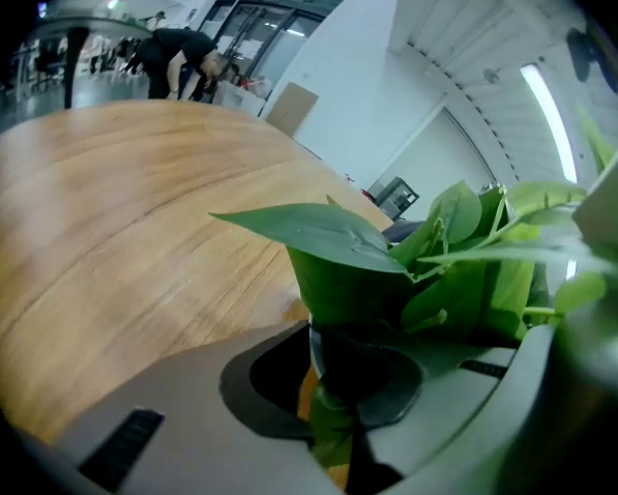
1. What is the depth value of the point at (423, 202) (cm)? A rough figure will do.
263
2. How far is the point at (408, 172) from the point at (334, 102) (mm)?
1795
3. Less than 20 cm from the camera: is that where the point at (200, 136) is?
No
